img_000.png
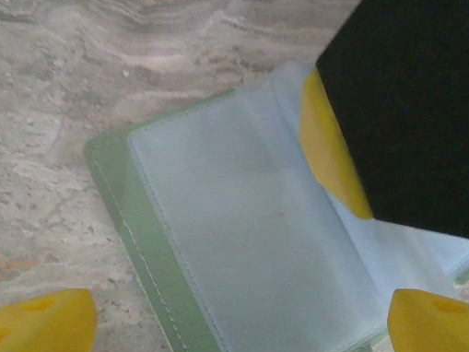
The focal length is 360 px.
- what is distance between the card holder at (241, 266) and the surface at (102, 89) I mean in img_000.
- It's about 8.2 cm.
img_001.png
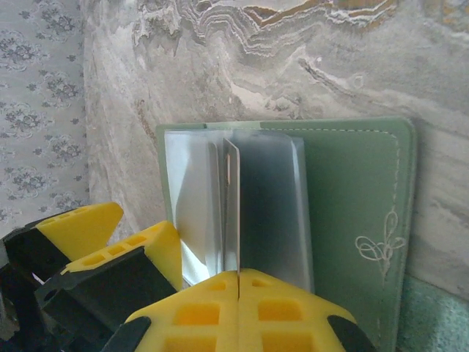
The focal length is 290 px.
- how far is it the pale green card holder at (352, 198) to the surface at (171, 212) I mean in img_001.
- It's about 14.1 cm.
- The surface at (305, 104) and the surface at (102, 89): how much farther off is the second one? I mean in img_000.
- by 4.6 cm
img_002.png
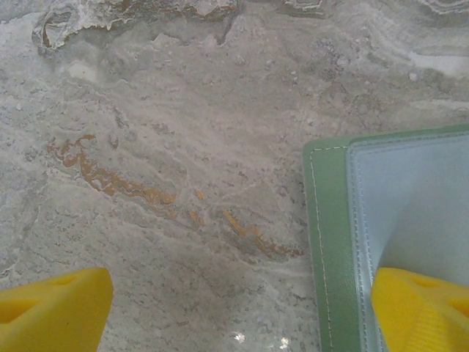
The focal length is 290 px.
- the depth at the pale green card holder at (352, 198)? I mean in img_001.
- 8.4 cm or so.
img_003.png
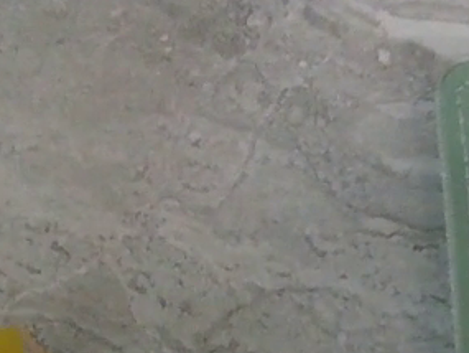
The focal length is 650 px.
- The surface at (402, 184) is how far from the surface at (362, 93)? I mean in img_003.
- I'd say 1.8 cm.
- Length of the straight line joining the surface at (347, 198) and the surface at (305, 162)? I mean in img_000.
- That's roughly 5.6 cm.
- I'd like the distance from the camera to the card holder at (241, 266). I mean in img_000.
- That's 12.6 cm.
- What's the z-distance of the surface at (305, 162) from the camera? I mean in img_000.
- Estimated at 13.8 cm.
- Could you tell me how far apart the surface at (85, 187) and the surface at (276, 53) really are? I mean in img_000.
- I get 9.1 cm.
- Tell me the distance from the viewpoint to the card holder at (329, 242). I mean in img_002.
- The depth is 10.1 cm.
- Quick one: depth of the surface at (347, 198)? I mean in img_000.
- The surface at (347, 198) sits about 8.3 cm away.
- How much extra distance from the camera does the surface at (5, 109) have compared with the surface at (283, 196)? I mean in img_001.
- 39.6 cm, approximately.
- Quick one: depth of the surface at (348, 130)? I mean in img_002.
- Somewhere near 10.3 cm.
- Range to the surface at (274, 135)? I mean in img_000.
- Maybe 13.9 cm.
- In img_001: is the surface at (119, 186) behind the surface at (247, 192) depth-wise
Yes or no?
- Yes.
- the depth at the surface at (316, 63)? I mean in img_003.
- Close to 11.7 cm.
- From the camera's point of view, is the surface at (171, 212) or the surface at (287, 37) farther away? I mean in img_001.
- Looks like the surface at (171, 212).
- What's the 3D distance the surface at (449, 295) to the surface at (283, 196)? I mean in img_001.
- It comes to 5.0 cm.
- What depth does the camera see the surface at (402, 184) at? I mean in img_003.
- Approximately 11.4 cm.
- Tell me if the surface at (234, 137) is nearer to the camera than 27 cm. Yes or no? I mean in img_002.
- Yes.
